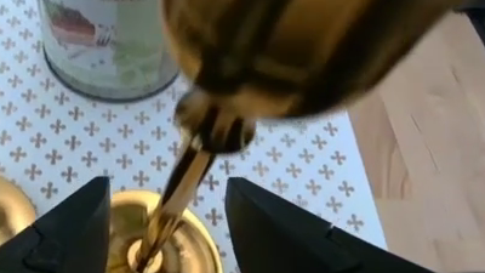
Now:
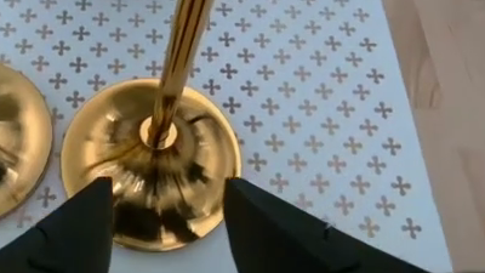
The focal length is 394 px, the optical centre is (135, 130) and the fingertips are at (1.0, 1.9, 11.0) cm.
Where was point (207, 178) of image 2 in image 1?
out of view
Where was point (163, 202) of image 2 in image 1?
out of view
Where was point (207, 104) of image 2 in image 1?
[190, 216]
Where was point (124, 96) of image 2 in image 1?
[115, 212]
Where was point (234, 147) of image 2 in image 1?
[215, 258]
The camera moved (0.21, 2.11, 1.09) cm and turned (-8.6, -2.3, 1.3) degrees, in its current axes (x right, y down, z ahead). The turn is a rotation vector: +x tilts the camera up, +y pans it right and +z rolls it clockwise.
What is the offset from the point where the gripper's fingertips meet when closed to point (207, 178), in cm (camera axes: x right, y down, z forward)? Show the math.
Same point in image 1: out of view, so can't triangulate
Depth ≈ 13.9 cm
Right of the camera = (x - centre x) * depth / focal length = (207 - 135) * 13.9 / 394 = 2.5 cm
Down from the camera = (y - centre y) * depth / focal length = (178 - 130) * 13.9 / 394 = 1.7 cm
From the fingertips = (right, down, depth) - fingertips = (2.5, 1.7, 13.9) - (1.0, 1.9, 11.0) = (1.5, -0.2, 2.9) cm
Would the fingertips close on that exact spot? no
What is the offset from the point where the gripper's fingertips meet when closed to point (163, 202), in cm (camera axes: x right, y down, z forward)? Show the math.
Same point in image 1: out of view, so can't triangulate
Depth ≈ 13.4 cm
Right of the camera = (x - centre x) * depth / focal length = (163 - 135) * 13.4 / 394 = 1.0 cm
Down from the camera = (y - centre y) * depth / focal length = (202 - 130) * 13.4 / 394 = 2.4 cm
From the fingertips = (right, down, depth) - fingertips = (1.0, 2.4, 13.4) - (1.0, 1.9, 11.0) = (0.0, 0.5, 2.4) cm
Would the fingertips close on that exact spot? no
